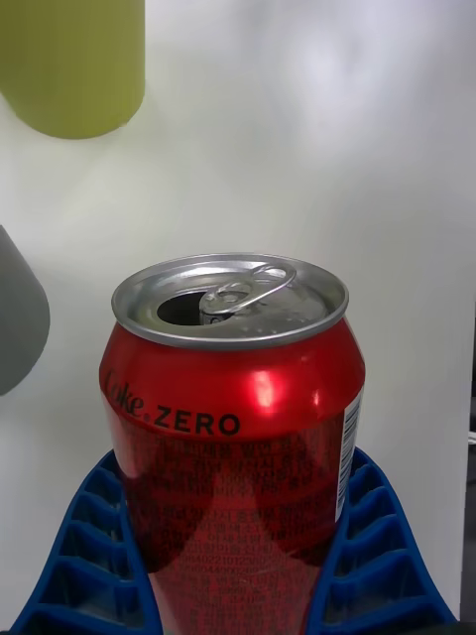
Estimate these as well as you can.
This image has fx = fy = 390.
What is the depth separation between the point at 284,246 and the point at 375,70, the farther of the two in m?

Seen from the camera, the point at 375,70 lies further off than the point at 284,246 by about 0.094 meters.

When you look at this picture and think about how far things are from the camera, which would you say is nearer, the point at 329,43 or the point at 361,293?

Between the point at 329,43 and the point at 361,293, the one more in the foreground is the point at 361,293.

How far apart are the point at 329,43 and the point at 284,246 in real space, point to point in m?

The estimated distance from the point at 284,246 to the point at 329,43 is 0.322 meters.

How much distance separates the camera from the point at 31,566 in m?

The camera's distance to the point at 31,566 comes out to 0.318 meters.

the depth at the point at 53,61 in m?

The distance from the camera to the point at 53,61 is 0.331 meters.

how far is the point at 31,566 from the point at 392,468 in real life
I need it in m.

The straight-line distance between the point at 392,468 and the point at 31,566 is 0.332 meters.

